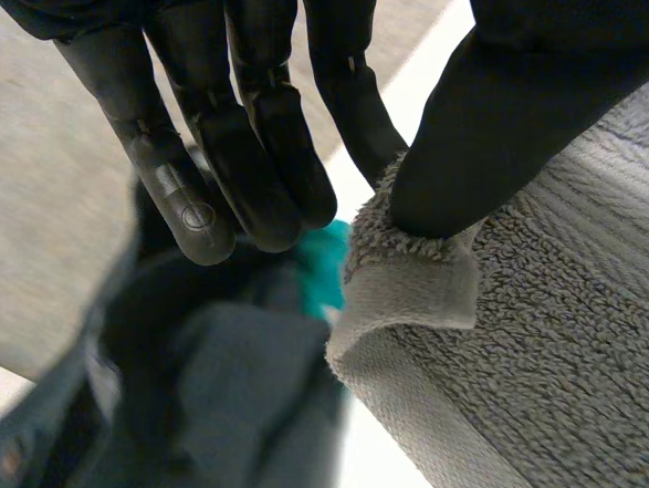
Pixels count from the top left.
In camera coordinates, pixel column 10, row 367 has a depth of 60cm.
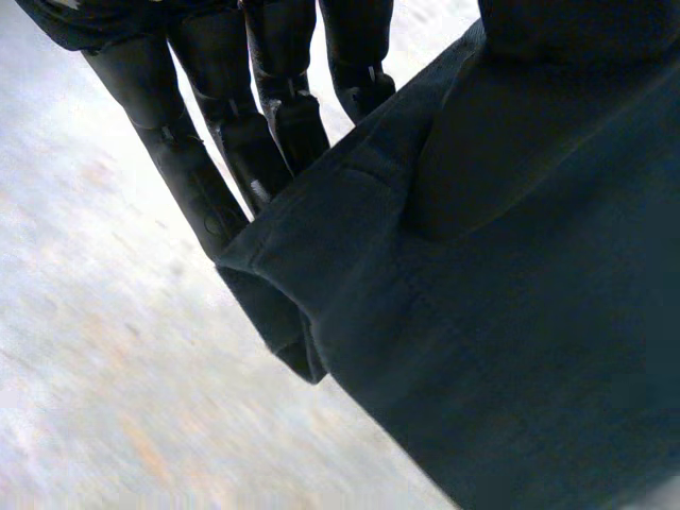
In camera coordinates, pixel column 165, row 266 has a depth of 62cm.
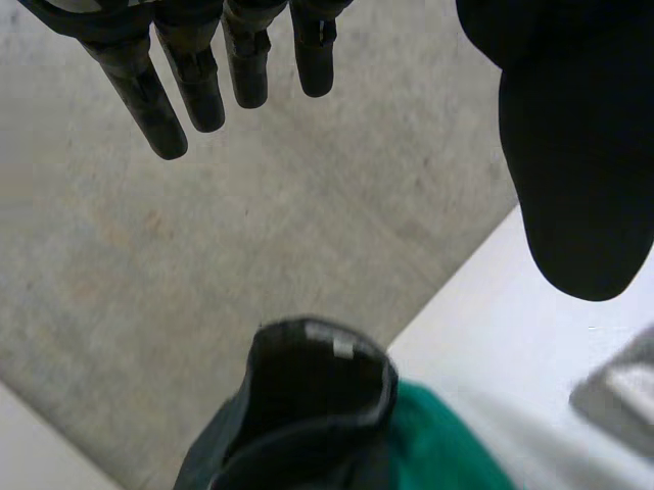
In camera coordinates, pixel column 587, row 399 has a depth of 28cm.
